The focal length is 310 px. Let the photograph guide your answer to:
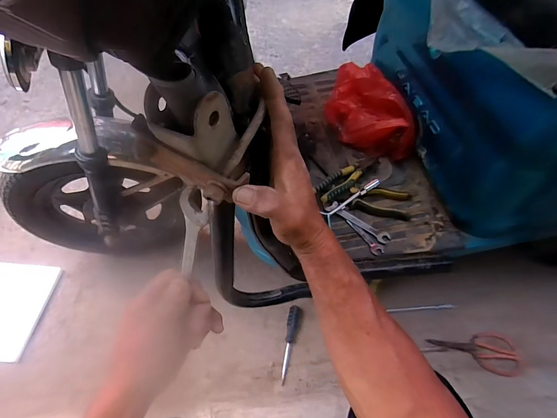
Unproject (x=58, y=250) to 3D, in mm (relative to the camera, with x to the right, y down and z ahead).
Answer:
(-731, 138, 1046)

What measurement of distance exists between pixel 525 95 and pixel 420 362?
392 mm

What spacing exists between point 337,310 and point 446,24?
0.537 metres

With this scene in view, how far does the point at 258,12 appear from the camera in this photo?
1.936 m

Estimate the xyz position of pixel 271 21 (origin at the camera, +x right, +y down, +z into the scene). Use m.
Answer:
(-0.041, -1.111, 1.866)

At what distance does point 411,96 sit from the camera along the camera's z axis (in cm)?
74.8

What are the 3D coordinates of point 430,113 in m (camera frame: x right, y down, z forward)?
(0.335, -0.210, 0.692)

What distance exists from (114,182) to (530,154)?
81.1cm

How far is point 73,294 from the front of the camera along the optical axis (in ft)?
3.124

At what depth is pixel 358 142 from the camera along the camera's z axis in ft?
2.601

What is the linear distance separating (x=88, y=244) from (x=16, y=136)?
1.295 feet

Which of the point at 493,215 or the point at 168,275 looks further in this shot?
the point at 493,215

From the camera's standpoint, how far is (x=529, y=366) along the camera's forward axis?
2.424ft

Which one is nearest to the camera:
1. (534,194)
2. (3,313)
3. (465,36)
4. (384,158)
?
(465,36)

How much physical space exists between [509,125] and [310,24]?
1636mm

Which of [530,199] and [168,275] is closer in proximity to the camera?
[168,275]

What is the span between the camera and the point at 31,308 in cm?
89.9

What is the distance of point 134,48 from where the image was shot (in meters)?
0.222

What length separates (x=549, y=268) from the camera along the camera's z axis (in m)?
0.793

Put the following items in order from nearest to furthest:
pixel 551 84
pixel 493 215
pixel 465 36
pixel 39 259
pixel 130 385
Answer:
pixel 130 385
pixel 551 84
pixel 465 36
pixel 493 215
pixel 39 259

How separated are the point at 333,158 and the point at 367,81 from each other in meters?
0.198

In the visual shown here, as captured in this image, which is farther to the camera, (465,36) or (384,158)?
(384,158)

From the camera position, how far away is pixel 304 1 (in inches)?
78.51
